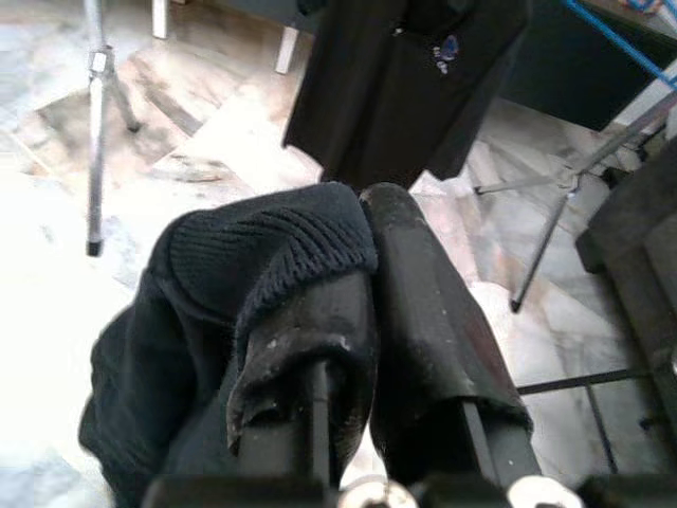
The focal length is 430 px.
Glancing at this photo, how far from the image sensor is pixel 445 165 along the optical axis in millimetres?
811

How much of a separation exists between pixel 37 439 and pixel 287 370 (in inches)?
33.96

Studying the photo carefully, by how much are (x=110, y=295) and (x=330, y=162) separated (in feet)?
1.821

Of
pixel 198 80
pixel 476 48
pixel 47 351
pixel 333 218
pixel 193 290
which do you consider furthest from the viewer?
pixel 198 80

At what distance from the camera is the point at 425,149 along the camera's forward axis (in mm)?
825

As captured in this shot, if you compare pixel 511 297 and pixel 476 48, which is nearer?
pixel 476 48

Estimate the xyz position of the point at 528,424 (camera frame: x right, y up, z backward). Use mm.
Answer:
(41, -38, -93)

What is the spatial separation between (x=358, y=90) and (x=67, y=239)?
688 mm

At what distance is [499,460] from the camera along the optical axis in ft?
0.261

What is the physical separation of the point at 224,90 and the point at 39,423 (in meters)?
1.011

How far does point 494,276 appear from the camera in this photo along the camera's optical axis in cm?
125.9

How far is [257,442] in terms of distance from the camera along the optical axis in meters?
0.074

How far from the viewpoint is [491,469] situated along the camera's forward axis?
7.3 cm

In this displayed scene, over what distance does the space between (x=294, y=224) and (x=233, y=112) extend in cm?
133.1

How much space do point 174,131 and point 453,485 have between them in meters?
1.259

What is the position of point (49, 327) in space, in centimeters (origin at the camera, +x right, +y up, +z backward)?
(-55.1, -14.8, -81.3)

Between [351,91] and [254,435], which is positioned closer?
[254,435]

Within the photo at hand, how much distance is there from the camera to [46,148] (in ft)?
3.339

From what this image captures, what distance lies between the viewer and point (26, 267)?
0.860 meters

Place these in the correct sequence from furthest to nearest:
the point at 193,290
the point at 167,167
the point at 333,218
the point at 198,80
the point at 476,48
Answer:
1. the point at 198,80
2. the point at 167,167
3. the point at 476,48
4. the point at 193,290
5. the point at 333,218

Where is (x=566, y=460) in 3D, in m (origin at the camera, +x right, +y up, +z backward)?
(0.526, -0.487, -0.986)

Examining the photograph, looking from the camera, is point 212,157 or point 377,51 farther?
point 212,157

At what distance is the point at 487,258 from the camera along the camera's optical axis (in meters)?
1.293
